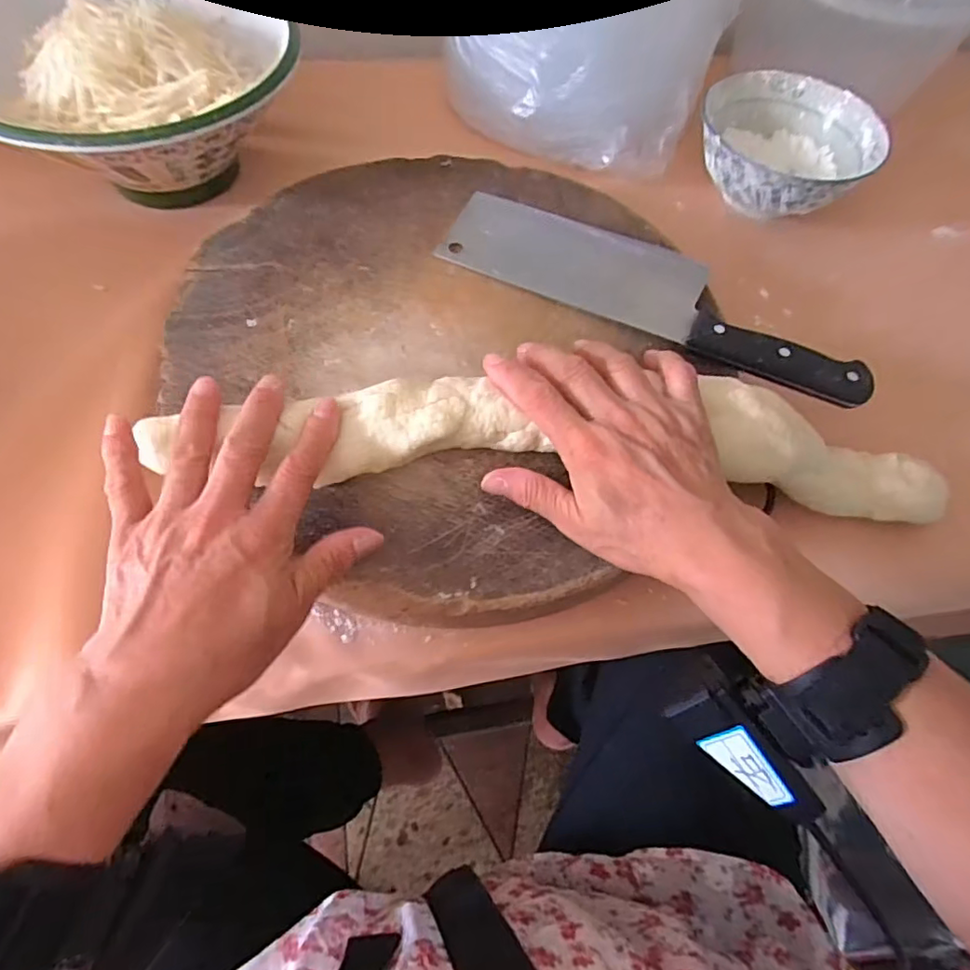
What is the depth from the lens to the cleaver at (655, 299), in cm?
39.1
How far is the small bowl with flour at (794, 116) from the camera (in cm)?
49.1
